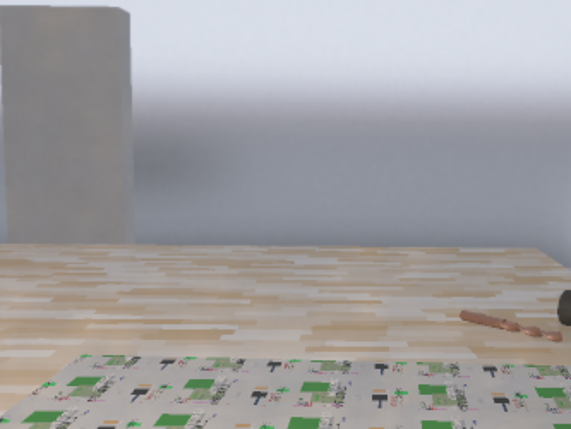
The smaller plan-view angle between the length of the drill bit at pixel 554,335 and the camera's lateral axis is 55 degrees.
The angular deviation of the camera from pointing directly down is 84 degrees.
